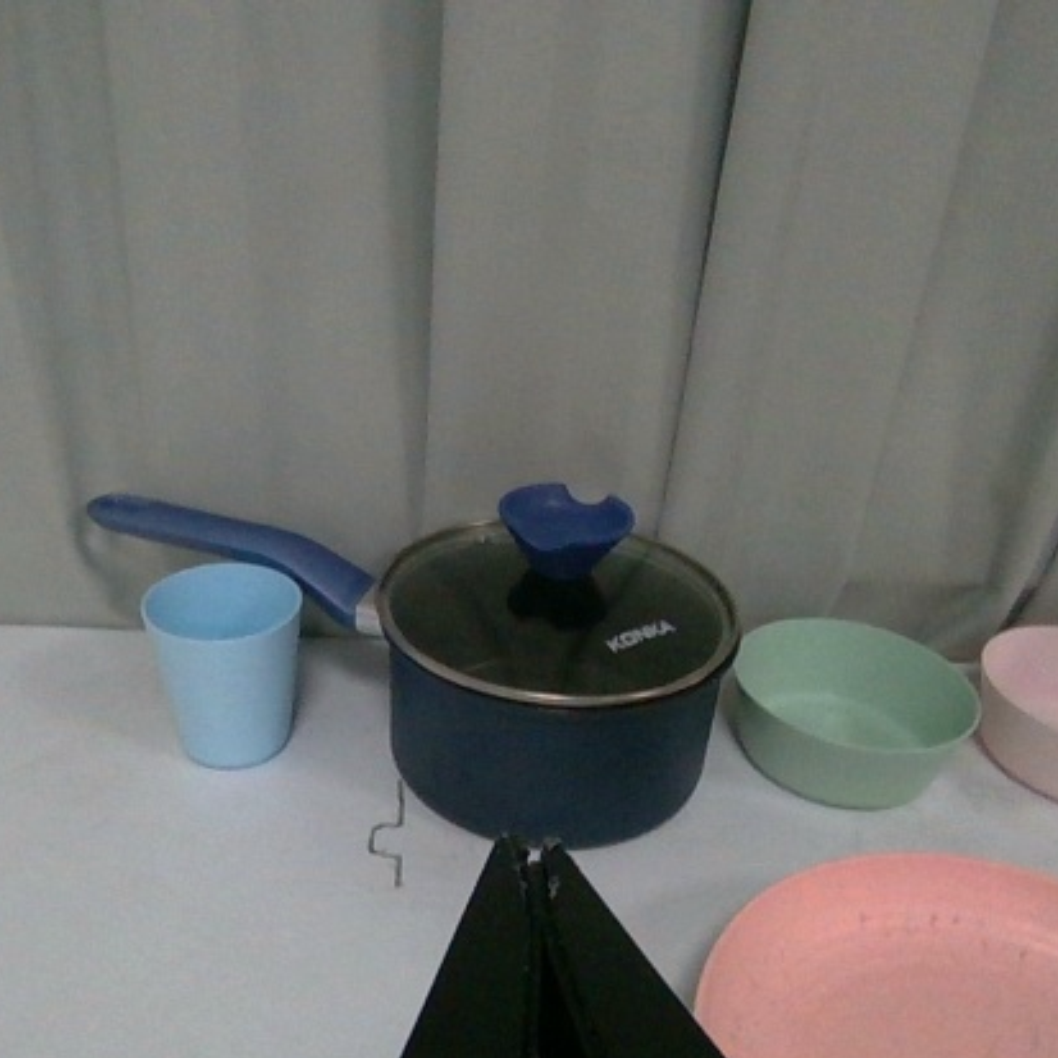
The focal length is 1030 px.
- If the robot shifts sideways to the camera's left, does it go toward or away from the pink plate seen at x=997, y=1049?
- Away from.
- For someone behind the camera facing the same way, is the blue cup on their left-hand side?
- Yes.
